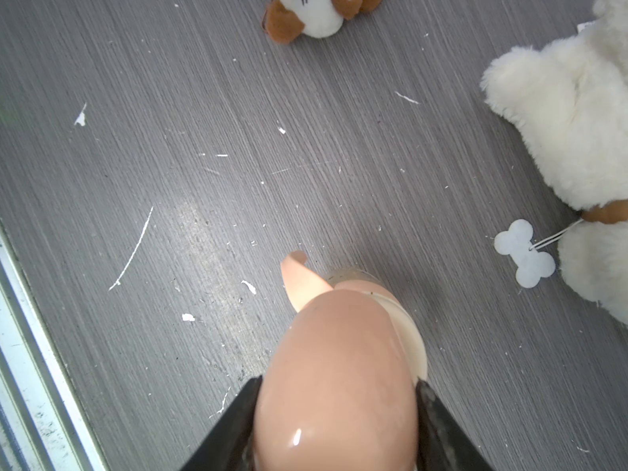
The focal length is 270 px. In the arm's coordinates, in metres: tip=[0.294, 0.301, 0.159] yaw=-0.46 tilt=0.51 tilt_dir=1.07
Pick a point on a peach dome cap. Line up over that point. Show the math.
Peach dome cap: pixel (334, 351)
Going straight down, the gripper lands at: (348, 392)
Error right in the image: about -0.005 m
Error up in the image: about 0.019 m
Image right, in the arm's axes = (cos(yaw), sin(yaw)) = (cos(-0.46), sin(-0.46)) = (0.896, -0.444)
Image up, in the arm's axes = (-sin(yaw), cos(yaw)) = (0.444, 0.896)
Move = error right * image right + error up * image up = -0.005 * (0.896, -0.444) + 0.019 * (0.444, 0.896) = (0.004, 0.019) m
Target = tip + move = (0.294, 0.301) + (0.004, 0.019) = (0.298, 0.320) m
Distance to move = sqrt(0.004^2 + 0.019^2) = 0.019 m
Already lined up (within 0.02 m)? 0.019 < 0.02, so yes
